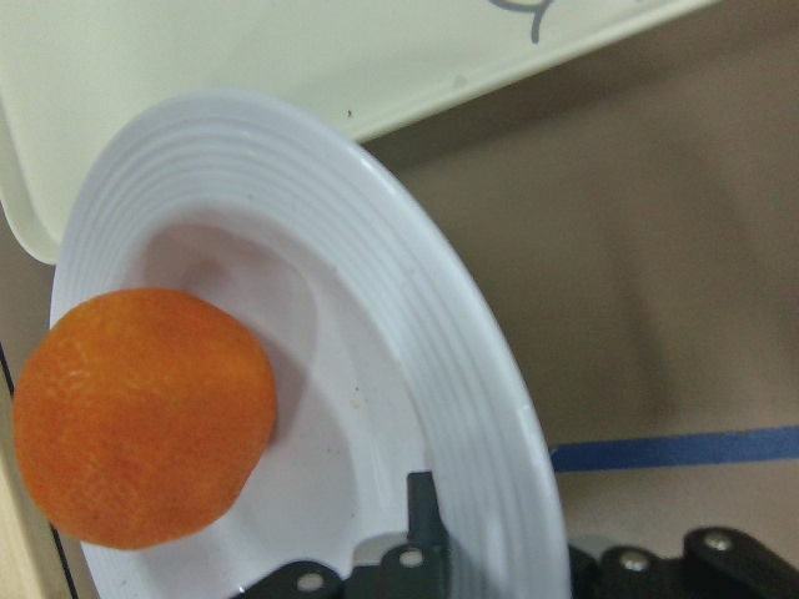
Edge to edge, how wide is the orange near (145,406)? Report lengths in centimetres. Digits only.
7.4
